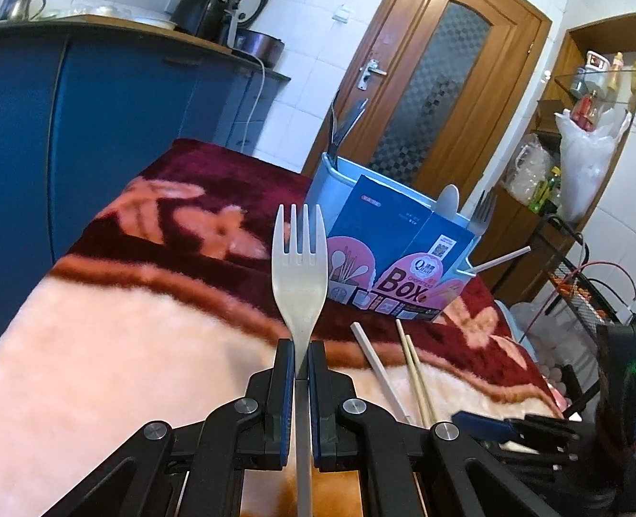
[request] Where along the depth axis is the white plastic fork seen at column 298, row 273, counting from the camera (mm)? Tell me briefly.
[reply] 130 mm, roughly.
[request] Tell me how far into the scene the blue utensil box seen at column 397, row 255 sits, measured from the camera. I need it in mm. Tell me briefly.
[reply] Around 236 mm.
[request] Next: pixel column 396, row 254 or the wooden door seen at column 433, row 101, which is closer to the camera? Tell me briefly.
[reply] Pixel column 396, row 254, it seems.
[request] distance camera pixel column 371, row 435
I need it in mm. Tell me briefly.
[reply] Close to 63 mm.
[request] How far away from the viewer does pixel column 166, row 434 sit (mm)? Answer in a sentence.
[reply] It's about 58 mm away.
[request] Range to pixel column 81, row 178 (mm)? Tell me briefly.
[reply] Approximately 479 mm.
[request] the depth at pixel column 420, row 395 (mm)? Answer in a sentence.
[reply] That's 202 mm.
[request] Check whether the distance from the camera to pixel column 507, row 127 is below 540 mm. (Y/N)
[reply] N
